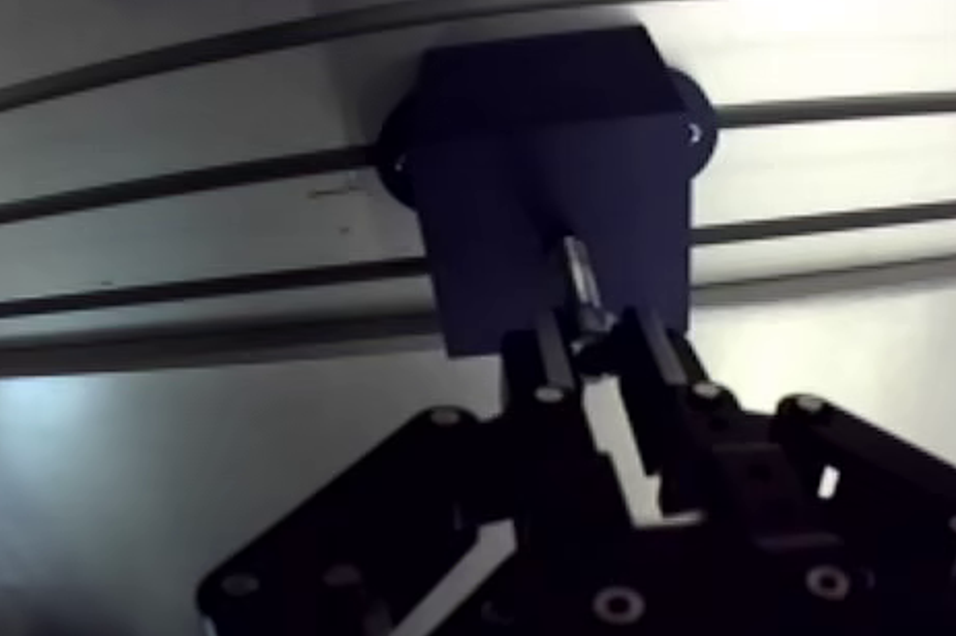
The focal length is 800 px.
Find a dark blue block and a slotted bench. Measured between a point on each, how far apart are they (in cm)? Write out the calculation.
Dark blue block: at (542, 155), depth ≈ 20.2 cm
Slotted bench: at (56, 436), depth ≈ 36.8 cm
Difference across the image ≈ 25.6 cm
Depth difference = 36.8 - 20.2 = 16.6 cm
Total distance = √(difference across the image² + depth difference²) = √(25.6² + 16.6²) = 30.5 cm
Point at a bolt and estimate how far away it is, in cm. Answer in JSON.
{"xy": [579, 275], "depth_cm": 19.5}
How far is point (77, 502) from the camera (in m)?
0.403
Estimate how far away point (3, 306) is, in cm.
33.8
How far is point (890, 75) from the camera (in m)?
0.252
